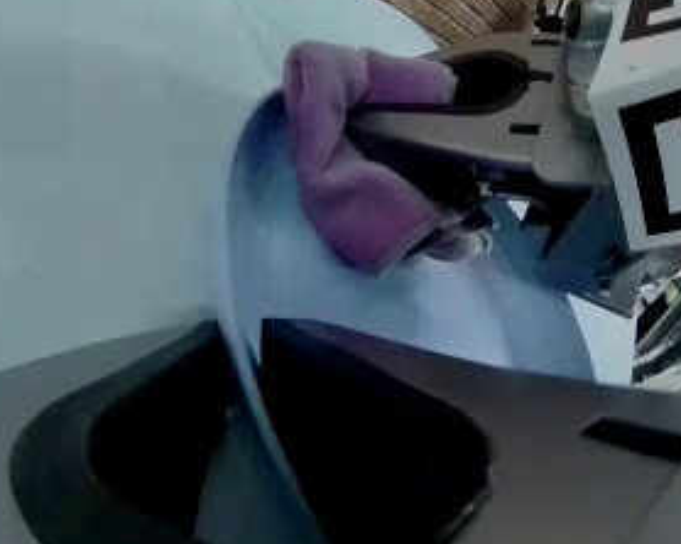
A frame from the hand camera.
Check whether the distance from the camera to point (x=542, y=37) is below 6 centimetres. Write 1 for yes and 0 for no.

0

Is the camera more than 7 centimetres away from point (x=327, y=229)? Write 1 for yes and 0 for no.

1

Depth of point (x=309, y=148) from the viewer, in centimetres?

14.0

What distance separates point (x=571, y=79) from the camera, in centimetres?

13.0

